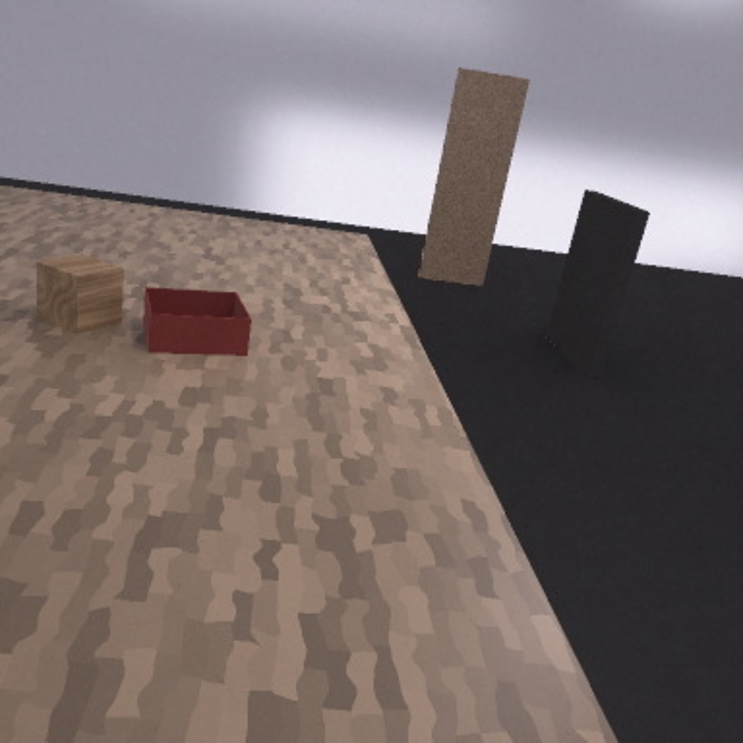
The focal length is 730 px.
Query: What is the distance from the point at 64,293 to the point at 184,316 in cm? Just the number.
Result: 13.6
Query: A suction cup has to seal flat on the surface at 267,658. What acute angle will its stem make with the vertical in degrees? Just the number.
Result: 0
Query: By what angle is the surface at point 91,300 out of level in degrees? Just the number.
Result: 90
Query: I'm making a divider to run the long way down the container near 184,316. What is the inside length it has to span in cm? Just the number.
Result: 10.3
